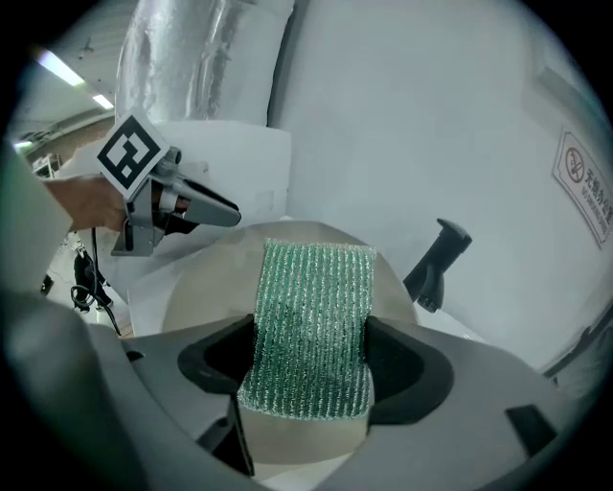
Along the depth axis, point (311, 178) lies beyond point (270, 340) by 28.7 cm.
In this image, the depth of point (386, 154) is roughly 23.6 cm.
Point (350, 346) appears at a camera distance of 7.0 cm.
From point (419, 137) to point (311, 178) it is 25.8 cm.
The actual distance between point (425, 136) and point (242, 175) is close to 37.7 cm.
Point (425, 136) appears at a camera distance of 17.8 cm.
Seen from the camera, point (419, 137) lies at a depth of 18.6 cm.
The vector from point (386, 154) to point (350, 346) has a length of 31.5 cm.
